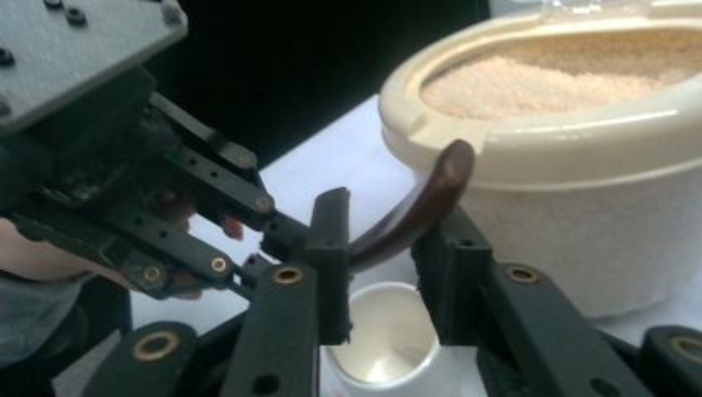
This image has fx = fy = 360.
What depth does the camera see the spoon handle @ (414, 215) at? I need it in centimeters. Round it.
Roughly 8cm.
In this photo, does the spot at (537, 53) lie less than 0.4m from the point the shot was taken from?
Yes
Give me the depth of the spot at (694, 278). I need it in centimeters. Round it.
The camera is 22cm from the spot at (694, 278).
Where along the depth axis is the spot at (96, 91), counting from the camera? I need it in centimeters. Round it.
Somewhere near 13cm.
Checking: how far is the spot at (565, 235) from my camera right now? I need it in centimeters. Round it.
Maybe 17cm.
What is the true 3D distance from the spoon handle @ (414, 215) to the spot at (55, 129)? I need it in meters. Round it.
About 0.13m.
